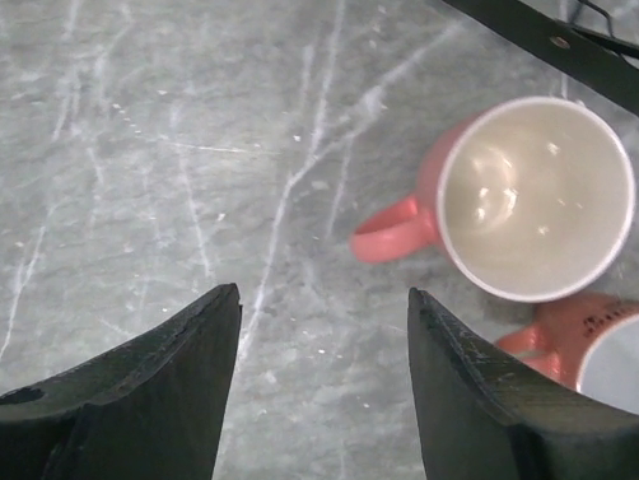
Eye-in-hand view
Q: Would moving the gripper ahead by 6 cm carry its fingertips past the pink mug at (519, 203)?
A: nope
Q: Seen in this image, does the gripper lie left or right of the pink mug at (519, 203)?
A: left
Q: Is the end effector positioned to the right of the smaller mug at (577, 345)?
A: nope
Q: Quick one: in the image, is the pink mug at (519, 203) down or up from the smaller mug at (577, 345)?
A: up
